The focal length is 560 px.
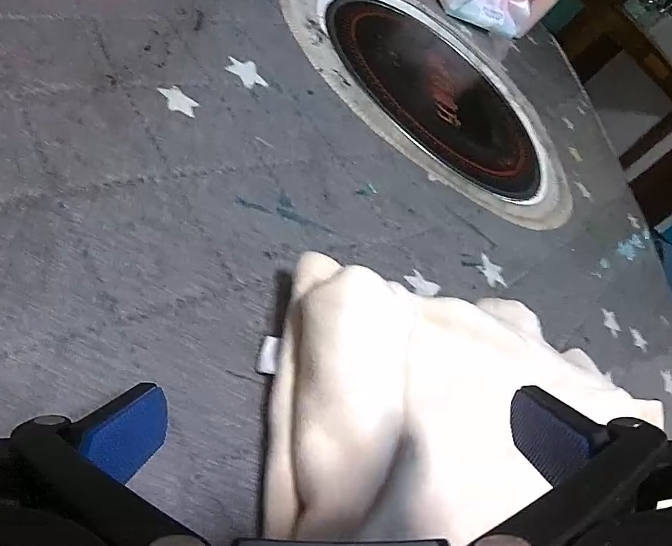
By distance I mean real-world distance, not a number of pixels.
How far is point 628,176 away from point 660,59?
2.113 feet

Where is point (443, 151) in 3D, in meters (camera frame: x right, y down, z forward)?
(0.077, -0.086, 0.386)

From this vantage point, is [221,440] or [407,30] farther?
[407,30]

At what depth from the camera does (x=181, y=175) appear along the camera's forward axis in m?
0.226

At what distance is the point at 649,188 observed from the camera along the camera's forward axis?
2.313m

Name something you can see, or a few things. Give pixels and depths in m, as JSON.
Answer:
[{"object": "cream garment", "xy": [383, 388], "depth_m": 0.191}, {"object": "round black hob", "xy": [435, 103], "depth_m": 0.429}, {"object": "grey star-patterned table", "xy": [53, 148], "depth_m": 0.194}]

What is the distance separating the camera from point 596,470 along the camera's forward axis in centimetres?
7.8

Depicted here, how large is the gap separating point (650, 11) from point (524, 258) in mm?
2743

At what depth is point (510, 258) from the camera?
35.0cm

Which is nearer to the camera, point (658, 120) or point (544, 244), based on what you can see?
point (544, 244)

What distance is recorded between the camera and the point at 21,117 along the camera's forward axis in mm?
192

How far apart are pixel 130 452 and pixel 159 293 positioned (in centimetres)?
8.1

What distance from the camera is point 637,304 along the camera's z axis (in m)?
0.455

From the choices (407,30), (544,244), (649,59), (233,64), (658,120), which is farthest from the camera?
(658,120)

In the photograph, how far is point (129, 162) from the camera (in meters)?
0.213

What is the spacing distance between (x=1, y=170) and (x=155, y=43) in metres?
0.124

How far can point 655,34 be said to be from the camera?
2.294 meters

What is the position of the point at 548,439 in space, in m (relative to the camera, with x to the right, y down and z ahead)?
(0.050, 0.040, 0.122)
